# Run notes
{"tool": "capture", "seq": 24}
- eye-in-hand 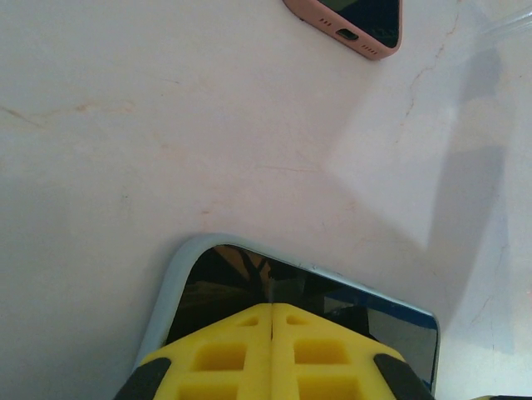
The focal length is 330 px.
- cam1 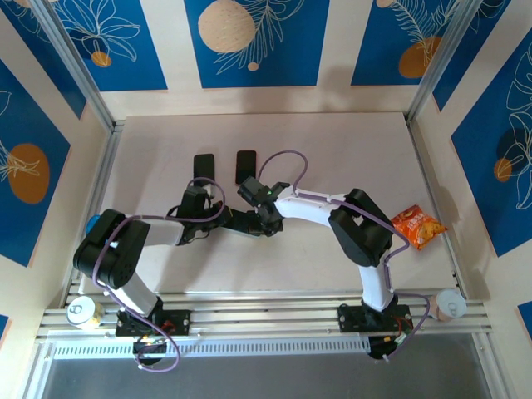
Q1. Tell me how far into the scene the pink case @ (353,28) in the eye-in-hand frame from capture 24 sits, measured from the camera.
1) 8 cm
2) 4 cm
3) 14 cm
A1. 3)

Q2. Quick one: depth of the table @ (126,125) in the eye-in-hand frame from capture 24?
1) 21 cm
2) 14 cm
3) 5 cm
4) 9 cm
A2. 4)

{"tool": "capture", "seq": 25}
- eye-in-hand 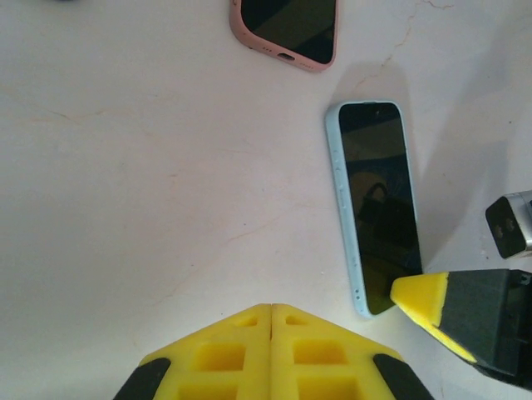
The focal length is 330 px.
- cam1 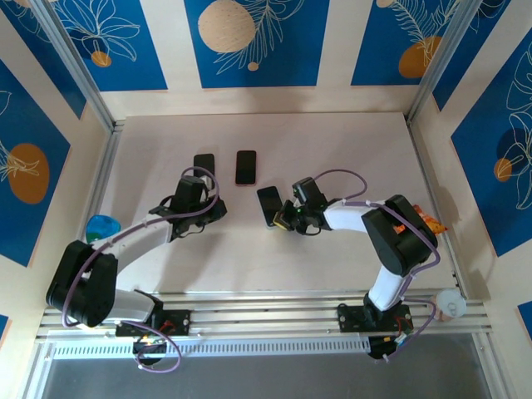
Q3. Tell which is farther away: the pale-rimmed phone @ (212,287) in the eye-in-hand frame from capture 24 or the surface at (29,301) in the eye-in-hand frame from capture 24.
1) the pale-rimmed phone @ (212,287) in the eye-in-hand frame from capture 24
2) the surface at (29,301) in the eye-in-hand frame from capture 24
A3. 1)

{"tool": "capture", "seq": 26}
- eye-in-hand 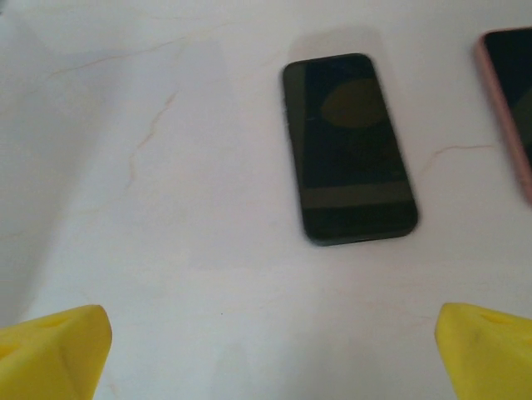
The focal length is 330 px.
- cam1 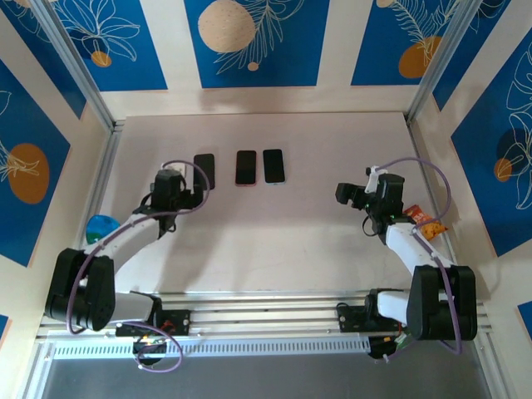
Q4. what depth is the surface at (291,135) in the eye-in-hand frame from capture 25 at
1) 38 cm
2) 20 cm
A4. 2)

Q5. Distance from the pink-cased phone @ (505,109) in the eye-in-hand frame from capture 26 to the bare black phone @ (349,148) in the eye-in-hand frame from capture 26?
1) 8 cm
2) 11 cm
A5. 2)

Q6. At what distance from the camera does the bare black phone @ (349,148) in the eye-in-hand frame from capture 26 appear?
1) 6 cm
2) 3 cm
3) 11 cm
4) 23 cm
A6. 4)

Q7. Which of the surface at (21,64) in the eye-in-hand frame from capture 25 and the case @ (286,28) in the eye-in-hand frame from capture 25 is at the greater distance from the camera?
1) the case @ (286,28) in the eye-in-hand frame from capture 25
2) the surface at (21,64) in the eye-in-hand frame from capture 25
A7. 1)

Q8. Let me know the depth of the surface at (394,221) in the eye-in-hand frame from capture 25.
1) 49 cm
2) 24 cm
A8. 2)

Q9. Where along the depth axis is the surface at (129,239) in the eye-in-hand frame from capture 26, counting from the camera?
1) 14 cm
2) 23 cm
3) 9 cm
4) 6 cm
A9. 2)

